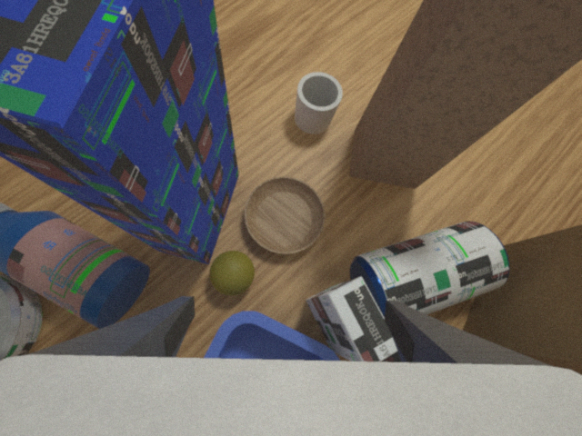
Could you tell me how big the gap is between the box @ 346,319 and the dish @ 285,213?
About 4.2 cm
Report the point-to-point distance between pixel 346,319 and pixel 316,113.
About 20.3 cm
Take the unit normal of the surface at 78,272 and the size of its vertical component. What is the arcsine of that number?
About 86 degrees
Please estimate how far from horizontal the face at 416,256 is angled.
About 29 degrees
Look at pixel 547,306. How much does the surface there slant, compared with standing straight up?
About 0 degrees
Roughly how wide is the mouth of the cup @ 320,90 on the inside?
About 3.7 cm
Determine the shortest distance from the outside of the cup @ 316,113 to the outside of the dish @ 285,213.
About 6.4 cm
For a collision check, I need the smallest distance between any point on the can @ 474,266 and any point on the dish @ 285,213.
About 3.8 cm
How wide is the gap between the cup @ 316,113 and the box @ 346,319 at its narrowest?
About 16.6 cm
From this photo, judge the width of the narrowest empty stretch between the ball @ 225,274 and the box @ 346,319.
About 5.3 cm
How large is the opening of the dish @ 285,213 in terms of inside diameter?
About 7.5 cm
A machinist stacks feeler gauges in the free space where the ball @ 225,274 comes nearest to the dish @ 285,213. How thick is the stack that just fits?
About 1.5 cm
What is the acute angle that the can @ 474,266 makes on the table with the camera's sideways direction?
About 18 degrees
